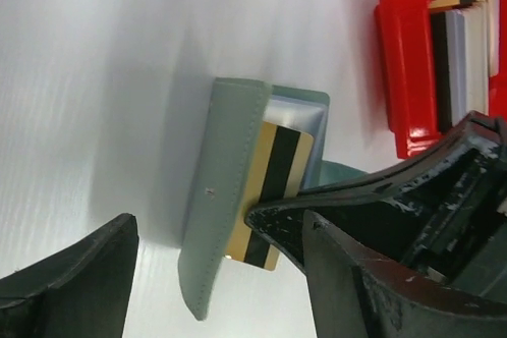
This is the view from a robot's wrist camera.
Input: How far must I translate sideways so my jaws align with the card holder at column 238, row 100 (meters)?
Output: 0.010 metres right
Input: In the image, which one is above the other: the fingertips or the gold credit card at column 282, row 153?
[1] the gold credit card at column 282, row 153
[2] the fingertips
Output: [1]
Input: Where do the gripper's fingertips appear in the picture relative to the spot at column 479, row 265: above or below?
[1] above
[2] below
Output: [1]
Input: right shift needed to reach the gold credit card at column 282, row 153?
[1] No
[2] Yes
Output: [2]
